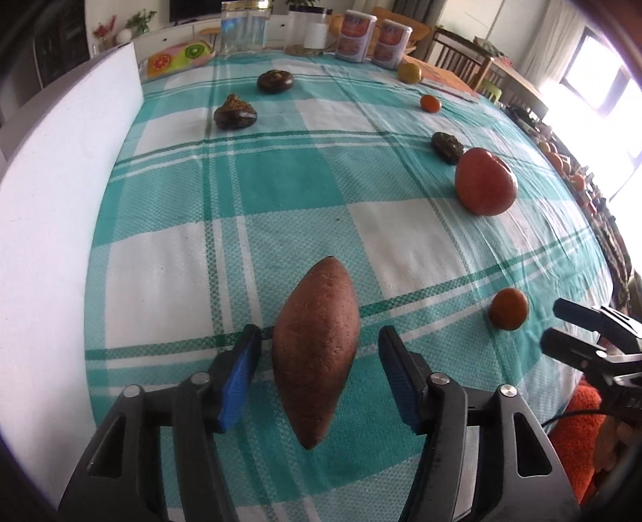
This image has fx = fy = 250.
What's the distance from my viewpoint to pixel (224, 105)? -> about 7.4 inches
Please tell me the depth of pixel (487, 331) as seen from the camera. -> about 5.9 inches
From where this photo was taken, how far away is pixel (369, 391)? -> about 4.8 inches
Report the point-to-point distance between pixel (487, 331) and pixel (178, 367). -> about 8.1 inches
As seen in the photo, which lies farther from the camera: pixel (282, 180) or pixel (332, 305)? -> pixel (282, 180)
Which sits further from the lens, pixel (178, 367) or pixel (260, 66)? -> pixel (260, 66)
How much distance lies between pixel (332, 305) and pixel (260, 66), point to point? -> about 16.1 inches
